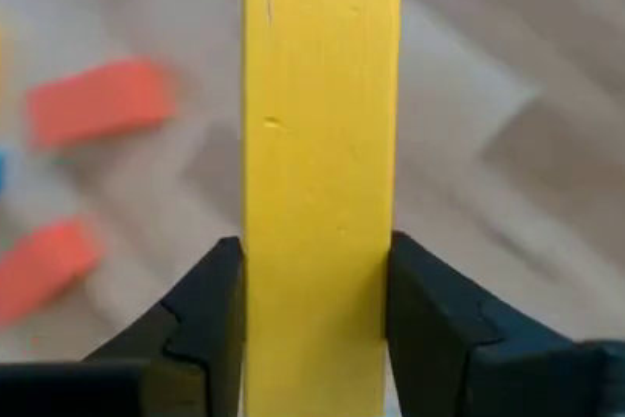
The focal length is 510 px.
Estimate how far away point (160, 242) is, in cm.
26.5
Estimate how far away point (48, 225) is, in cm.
25.8
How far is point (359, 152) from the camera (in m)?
0.091
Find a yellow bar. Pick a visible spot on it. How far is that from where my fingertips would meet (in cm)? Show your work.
Where the fingertips would meet: pixel (308, 258), depth: about 10.9 cm
Yellow bar: pixel (320, 138), depth: about 9.1 cm
Forward = object depth - fingertip depth = 9.1 - 10.9 = -1.8 cm
Right of the fingertips: about 0.0 cm
Down from the fingertips: about -2.5 cm
Straight-line distance = sqrt(forward^2 + right^2 + down^2) = sqrt((-1.8)^2 + 0.0^2 + (-2.5)^2) = 3.1 cm
